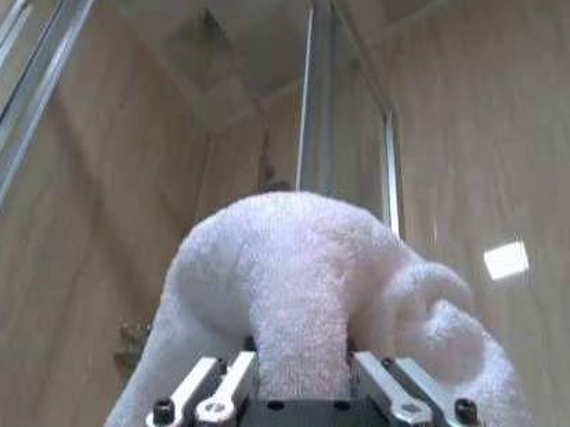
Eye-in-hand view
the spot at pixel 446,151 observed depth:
5 feet
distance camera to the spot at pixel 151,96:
6 feet
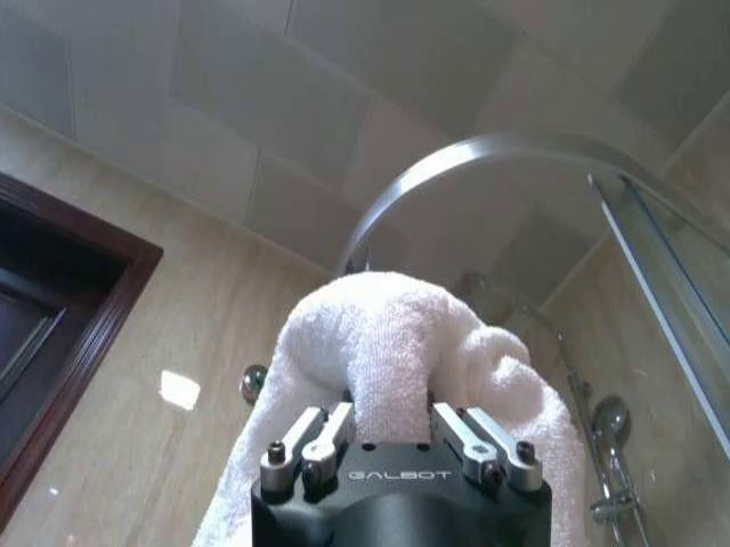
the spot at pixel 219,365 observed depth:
4 feet
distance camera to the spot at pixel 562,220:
4 feet
